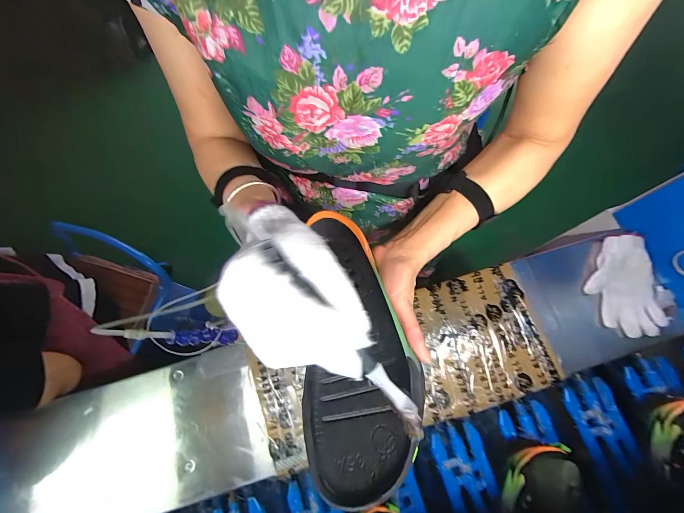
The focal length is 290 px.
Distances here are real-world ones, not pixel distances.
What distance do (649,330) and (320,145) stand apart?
0.725 meters

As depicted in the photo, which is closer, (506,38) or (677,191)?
(506,38)

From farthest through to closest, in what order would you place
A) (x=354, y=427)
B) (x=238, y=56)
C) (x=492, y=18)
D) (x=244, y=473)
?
(x=244, y=473) > (x=354, y=427) > (x=238, y=56) > (x=492, y=18)

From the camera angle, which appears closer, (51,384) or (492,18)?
(492,18)

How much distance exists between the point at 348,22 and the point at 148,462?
3.907 feet

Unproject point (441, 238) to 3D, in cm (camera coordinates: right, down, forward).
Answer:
(10.8, -1.9, 31.7)

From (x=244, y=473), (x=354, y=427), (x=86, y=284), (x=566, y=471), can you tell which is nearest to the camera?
(x=354, y=427)

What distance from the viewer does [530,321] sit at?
0.584 meters

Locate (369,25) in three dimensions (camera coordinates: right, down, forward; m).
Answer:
(0.015, -0.128, 0.163)

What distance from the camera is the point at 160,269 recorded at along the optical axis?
840 millimetres

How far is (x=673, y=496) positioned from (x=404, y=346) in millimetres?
614

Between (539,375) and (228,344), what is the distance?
0.594 m

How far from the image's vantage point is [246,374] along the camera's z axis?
1.840ft

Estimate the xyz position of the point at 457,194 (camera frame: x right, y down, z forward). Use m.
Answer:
(0.132, -0.071, 0.333)

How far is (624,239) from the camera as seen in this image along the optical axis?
595 mm

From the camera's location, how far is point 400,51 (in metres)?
0.174

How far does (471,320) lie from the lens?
1.937ft

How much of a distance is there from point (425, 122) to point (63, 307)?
2.831 feet

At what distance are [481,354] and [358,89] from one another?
546 mm

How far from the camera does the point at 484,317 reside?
592mm

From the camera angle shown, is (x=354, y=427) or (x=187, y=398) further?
(x=187, y=398)

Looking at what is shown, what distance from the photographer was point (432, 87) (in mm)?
194

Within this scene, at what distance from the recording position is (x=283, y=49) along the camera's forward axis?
0.179 m
